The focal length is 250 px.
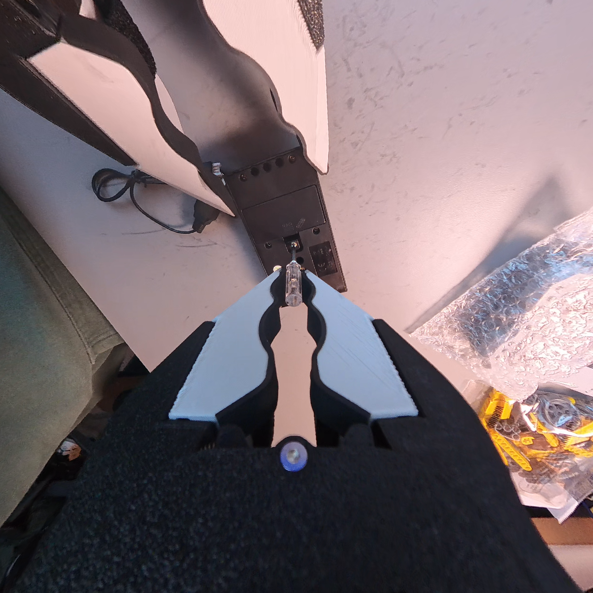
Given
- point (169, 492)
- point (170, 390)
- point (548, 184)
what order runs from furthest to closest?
point (548, 184), point (170, 390), point (169, 492)

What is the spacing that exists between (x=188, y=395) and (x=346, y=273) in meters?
0.17

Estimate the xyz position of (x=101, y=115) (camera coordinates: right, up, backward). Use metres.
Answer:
(-0.071, 0.067, -0.091)

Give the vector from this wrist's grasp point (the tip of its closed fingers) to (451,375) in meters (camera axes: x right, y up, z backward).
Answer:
(0.171, -0.102, -0.122)

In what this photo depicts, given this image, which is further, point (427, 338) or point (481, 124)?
point (427, 338)

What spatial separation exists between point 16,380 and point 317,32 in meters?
0.28

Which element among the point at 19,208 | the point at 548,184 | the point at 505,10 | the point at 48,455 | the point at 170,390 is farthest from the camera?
the point at 48,455

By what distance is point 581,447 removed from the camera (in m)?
0.27

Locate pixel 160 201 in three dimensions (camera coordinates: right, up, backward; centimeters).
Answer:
(-10.2, 7.1, -18.7)

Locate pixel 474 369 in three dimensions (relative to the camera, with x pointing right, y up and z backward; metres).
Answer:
(0.164, -0.067, -0.229)

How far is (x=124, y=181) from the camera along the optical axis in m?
0.18

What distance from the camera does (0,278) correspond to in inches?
6.66

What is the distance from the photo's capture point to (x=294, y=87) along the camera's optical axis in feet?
0.32

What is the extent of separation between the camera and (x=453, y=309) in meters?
0.22

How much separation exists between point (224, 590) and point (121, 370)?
0.39 meters

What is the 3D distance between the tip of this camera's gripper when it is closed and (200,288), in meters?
0.12

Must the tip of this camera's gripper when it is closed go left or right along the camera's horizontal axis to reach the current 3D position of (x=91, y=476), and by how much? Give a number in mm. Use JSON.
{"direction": "left", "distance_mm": 43}

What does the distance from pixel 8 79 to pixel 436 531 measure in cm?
16.0

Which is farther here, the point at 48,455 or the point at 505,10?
the point at 48,455

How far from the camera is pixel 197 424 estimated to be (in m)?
0.06

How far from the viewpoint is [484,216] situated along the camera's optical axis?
0.598 ft

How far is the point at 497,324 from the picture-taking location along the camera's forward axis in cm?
19.9

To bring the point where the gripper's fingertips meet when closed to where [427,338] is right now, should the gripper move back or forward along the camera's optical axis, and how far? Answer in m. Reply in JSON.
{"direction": "forward", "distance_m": 0.083}

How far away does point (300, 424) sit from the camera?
340mm

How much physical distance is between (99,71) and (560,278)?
265 millimetres

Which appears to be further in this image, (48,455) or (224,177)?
(48,455)
